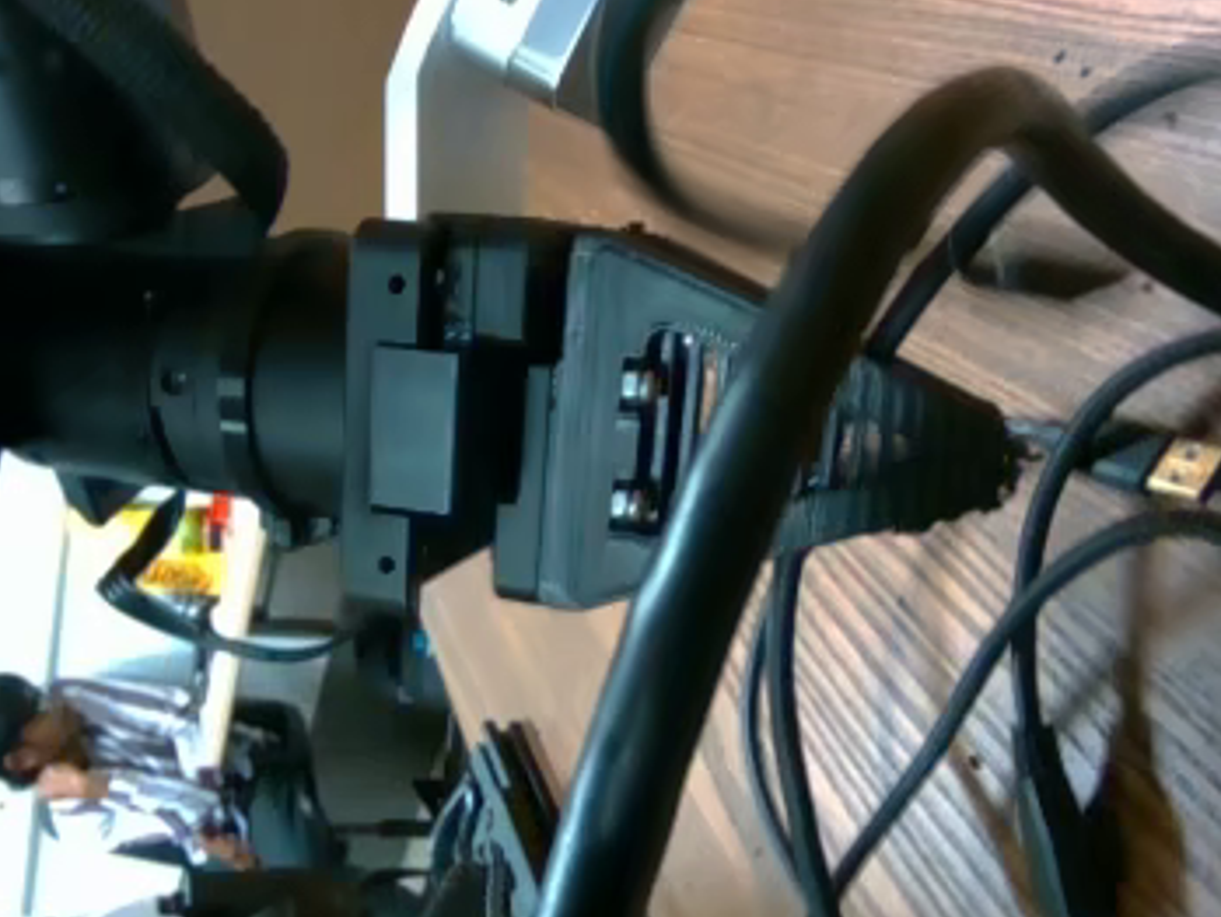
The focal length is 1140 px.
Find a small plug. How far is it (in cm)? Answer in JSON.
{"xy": [1065, 834], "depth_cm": 24.8}
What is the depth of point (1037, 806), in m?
0.253
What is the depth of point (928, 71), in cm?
33.1
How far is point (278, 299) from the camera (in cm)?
21.5
